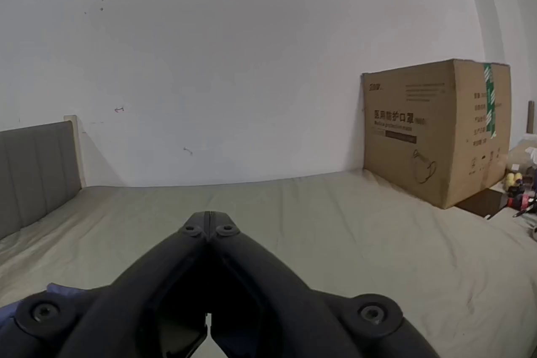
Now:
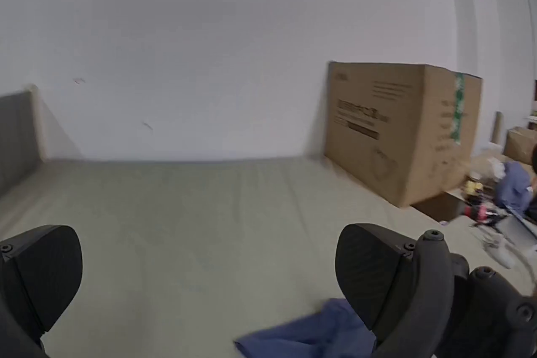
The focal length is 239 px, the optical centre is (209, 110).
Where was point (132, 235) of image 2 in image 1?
hidden
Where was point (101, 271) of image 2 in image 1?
hidden
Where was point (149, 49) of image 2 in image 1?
[185, 76]
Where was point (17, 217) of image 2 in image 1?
[59, 237]
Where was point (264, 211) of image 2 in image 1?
[309, 225]
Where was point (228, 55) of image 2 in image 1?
[262, 76]
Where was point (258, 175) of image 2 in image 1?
[301, 192]
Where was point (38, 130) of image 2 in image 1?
[79, 158]
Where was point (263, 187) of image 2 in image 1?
[307, 203]
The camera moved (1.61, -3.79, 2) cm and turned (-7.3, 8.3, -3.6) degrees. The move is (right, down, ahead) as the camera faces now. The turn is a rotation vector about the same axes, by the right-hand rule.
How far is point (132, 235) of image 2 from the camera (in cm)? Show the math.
Same point in image 1: hidden, so can't triangulate
Depth by eye ≈ 57.7 cm
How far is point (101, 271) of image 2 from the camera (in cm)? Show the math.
Same point in image 1: hidden, so can't triangulate
Depth by eye ≈ 43.0 cm
